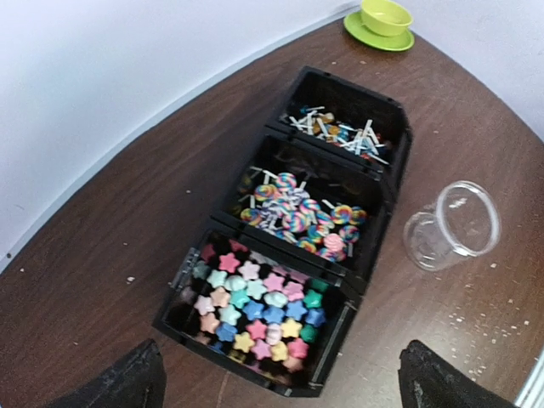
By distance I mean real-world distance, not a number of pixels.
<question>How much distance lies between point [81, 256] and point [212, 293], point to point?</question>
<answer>20.7 cm</answer>
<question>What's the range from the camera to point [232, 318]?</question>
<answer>30.1 cm</answer>
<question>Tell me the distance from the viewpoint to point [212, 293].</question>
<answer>30.6 cm</answer>
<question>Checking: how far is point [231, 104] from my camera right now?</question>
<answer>42.4 cm</answer>
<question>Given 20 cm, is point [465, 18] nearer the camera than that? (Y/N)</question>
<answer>N</answer>
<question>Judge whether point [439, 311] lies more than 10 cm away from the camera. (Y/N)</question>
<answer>Y</answer>
